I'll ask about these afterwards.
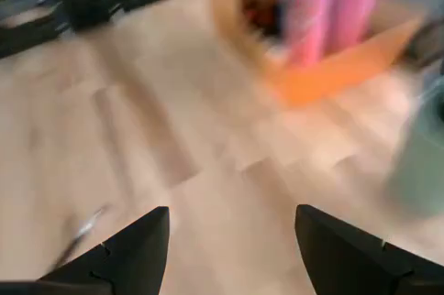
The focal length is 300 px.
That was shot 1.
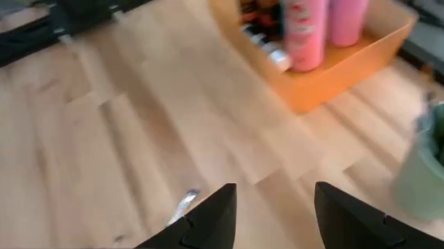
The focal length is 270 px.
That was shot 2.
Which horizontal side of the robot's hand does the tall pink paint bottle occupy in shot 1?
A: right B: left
A: right
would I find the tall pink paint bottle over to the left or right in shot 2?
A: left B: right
B: right
